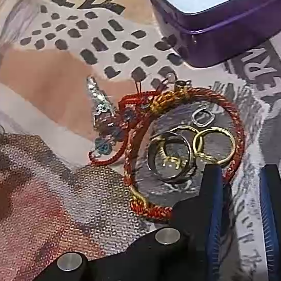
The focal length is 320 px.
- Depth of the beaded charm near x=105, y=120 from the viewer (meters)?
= 0.164
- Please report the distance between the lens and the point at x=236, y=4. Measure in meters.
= 0.137
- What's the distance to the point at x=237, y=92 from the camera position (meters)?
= 0.146
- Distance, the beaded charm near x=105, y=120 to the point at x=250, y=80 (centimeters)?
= 7.7
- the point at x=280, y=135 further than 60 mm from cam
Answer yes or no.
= Yes
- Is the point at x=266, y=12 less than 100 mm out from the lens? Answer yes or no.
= No
